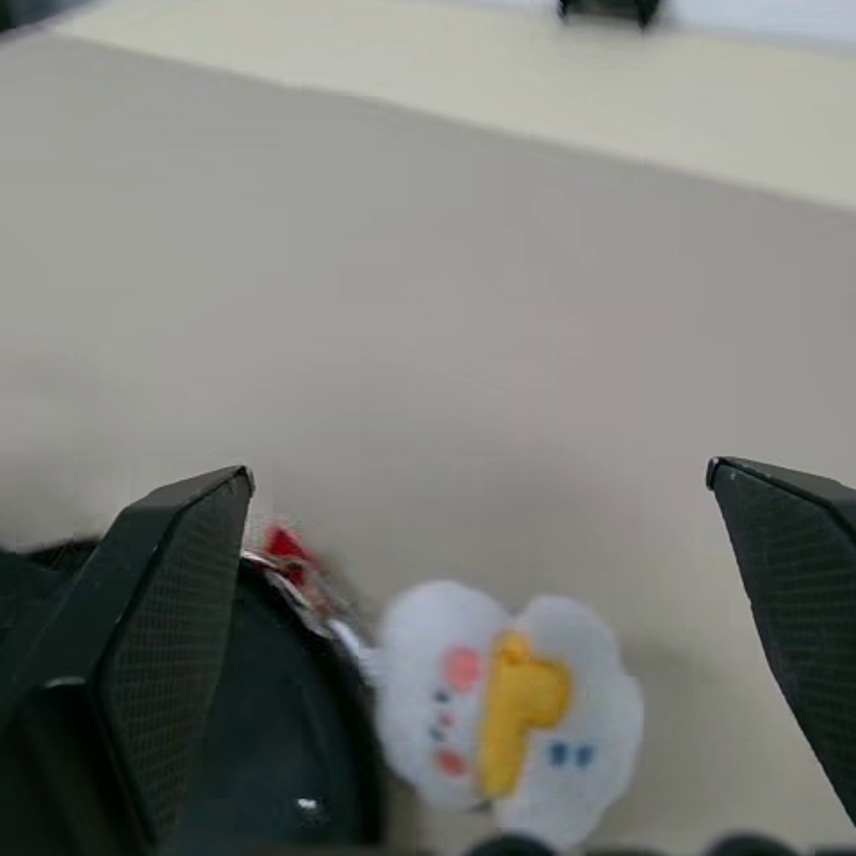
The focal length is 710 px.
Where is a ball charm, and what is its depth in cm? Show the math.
Location: (505, 732)
Endpoints: (376, 697), (641, 734)
Size in pixels = sqrt((641 - 376)^2 + (734 - 697)^2) = 268 px
True size: about 6.3 cm
Depth = focal length * true size / size in pixels = 710 * 6.3 / 268 = 16.7 cm
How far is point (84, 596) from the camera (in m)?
0.066
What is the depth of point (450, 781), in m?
0.160
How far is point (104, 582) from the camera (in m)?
0.067
